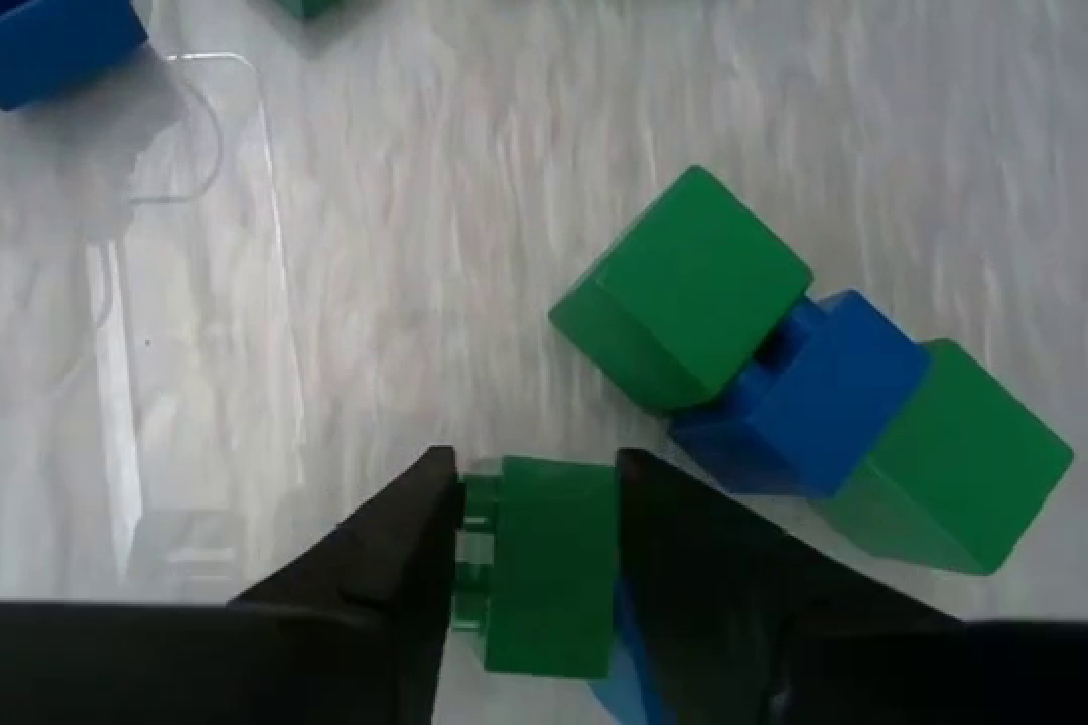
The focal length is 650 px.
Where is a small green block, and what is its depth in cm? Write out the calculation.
Pixel: (542, 574)
Edge pixels: (529, 673), (545, 460)
Apparent size = sqrt((545 - 529)^2 + (673 - 460)^2) = 214 px
Physical size: about 3.1 cm
Depth = focal length * physical size / apparent size = 650 * 3.1 / 214 = 9.4 cm
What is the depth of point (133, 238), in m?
0.129
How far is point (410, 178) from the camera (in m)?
0.138
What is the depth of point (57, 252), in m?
0.127
